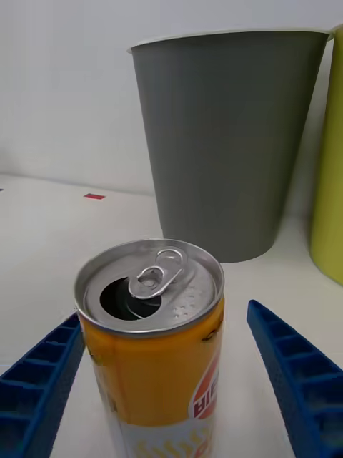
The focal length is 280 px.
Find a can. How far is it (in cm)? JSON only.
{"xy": [154, 339], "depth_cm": 7.6}
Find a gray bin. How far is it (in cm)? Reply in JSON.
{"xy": [224, 139], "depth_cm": 25.8}
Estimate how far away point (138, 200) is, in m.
0.536
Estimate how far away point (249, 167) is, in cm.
27.3
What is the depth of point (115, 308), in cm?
9.0
